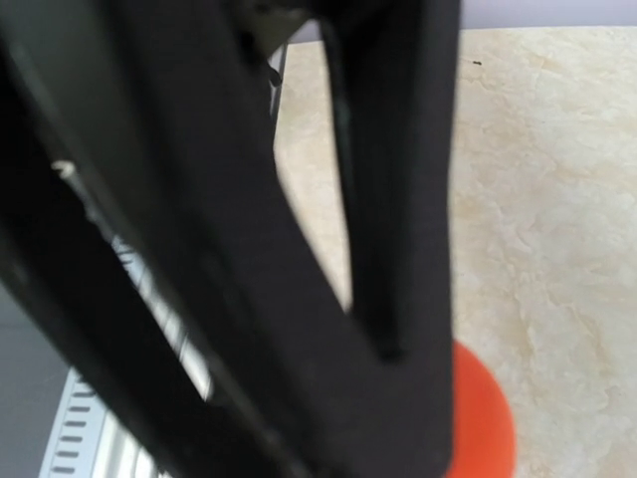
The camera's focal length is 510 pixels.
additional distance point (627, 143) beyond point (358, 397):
38.6 cm
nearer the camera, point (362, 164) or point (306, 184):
Point (362, 164)
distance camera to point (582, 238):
36.3 cm
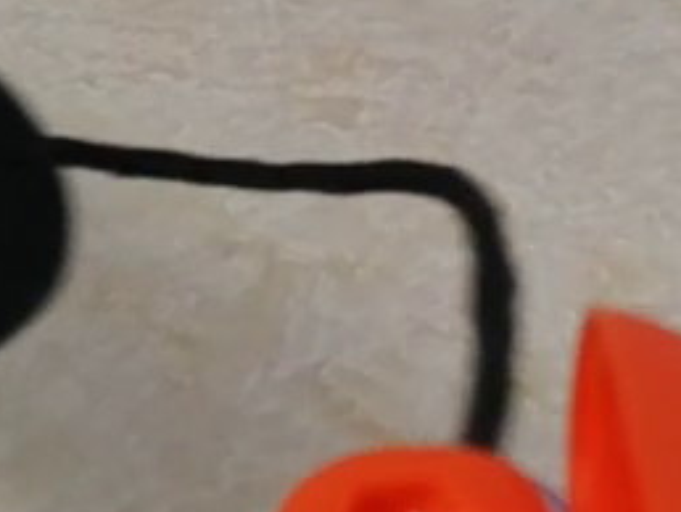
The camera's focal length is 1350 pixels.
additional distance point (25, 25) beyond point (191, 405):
27.1 cm
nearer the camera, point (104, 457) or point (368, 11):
Point (104, 457)
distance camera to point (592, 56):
66.4 cm
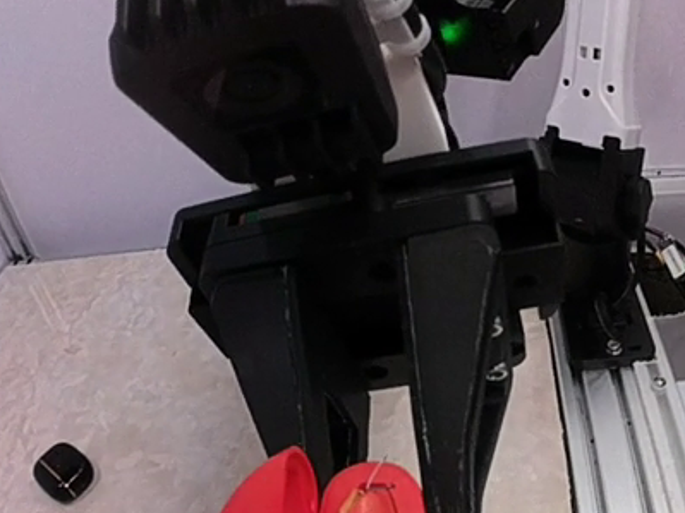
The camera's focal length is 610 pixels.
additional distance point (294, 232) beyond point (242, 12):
6.7 cm
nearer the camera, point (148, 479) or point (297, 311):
Point (297, 311)
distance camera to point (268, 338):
12.8 cm
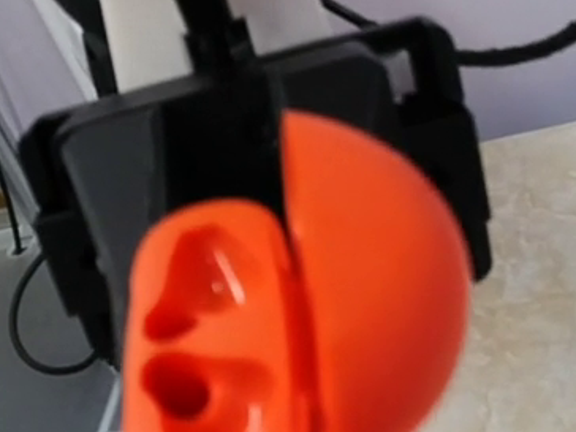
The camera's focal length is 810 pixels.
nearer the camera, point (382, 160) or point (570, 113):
Point (382, 160)
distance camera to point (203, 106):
15.9 cm
